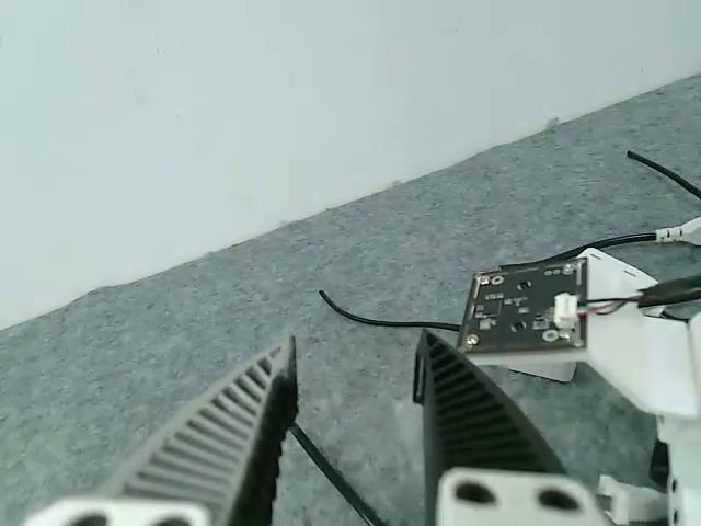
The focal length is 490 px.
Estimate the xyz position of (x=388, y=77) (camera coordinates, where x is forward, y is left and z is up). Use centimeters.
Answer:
(44.0, -3.5, 16.6)

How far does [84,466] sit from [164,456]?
255 millimetres

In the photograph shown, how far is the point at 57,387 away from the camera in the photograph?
0.35m

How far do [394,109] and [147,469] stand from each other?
0.42 metres

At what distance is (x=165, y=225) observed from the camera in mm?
437

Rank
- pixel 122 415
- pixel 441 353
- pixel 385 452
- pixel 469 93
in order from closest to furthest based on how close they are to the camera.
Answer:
pixel 441 353 < pixel 385 452 < pixel 122 415 < pixel 469 93

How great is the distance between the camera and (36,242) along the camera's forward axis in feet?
1.34

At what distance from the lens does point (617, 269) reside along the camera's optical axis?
0.30m

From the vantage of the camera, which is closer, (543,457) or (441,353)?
(543,457)

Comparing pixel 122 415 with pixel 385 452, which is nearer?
pixel 385 452

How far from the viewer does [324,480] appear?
0.25 m

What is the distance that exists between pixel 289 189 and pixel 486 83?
0.702ft

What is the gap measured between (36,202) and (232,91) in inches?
7.07

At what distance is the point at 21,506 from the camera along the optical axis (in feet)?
0.90

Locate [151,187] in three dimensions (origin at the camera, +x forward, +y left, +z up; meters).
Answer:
(0.419, 0.167, 0.064)

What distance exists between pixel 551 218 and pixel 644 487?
0.733 feet

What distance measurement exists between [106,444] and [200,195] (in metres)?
0.22

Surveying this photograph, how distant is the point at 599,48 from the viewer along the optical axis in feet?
1.63

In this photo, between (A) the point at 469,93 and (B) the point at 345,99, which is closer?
(B) the point at 345,99

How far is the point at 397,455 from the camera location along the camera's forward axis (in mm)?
253

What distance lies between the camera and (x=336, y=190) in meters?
0.48

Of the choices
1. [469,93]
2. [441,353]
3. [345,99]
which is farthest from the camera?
[469,93]

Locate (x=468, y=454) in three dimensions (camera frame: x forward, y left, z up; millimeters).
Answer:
(87, -21, -33)
